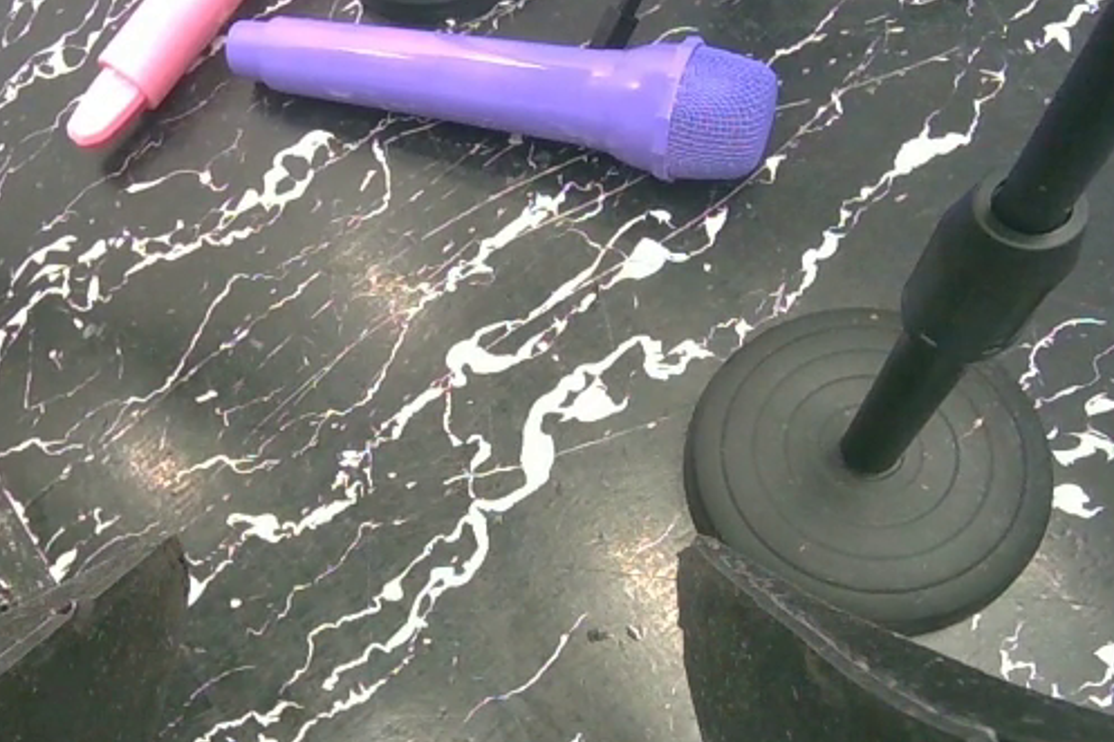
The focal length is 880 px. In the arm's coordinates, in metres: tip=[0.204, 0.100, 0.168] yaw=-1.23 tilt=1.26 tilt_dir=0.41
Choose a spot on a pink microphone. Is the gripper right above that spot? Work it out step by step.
Pink microphone: at (189, 19)
Spot straight below the gripper: (530, 678)
Gap right in the picture ≈ -0.142 m
Gap up in the picture ≈ 0.292 m
Picture right, in the arm's axes = (cos(yaw), sin(yaw)) = (cos(-1.23), sin(-1.23)) = (0.334, -0.942)
Picture up, in the arm's axes = (-sin(yaw), cos(yaw)) = (0.942, 0.334)
Move = gap right * picture right + gap up * picture up = -0.142 * (0.334, -0.942) + 0.292 * (0.942, 0.334) = (0.228, 0.231) m
New position = tip + move = (0.204, 0.100) + (0.228, 0.231) = (0.432, 0.331) m
Length of the move = sqrt(0.228^2 + 0.231^2) = 0.325 m
Lined up (within 0.02 m)? 0.325 >= 0.02, so no
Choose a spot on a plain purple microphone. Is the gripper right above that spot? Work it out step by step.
Plain purple microphone: at (671, 108)
Spot straight below the gripper: (530, 678)
Gap right in the picture ≈ 0.061 m
Gap up in the picture ≈ 0.184 m
Picture right, in the arm's axes = (cos(yaw), sin(yaw)) = (cos(-1.23), sin(-1.23)) = (0.334, -0.942)
Picture up, in the arm's axes = (-sin(yaw), cos(yaw)) = (0.942, 0.334)
Move = gap right * picture right + gap up * picture up = 0.061 * (0.334, -0.942) + 0.184 * (0.942, 0.334) = (0.194, 0.004) m
New position = tip + move = (0.204, 0.100) + (0.194, 0.004) = (0.398, 0.104) m
Length of the move = sqrt(0.194^2 + 0.004^2) = 0.194 m
Lined up (within 0.02 m)? 0.194 >= 0.02, so no
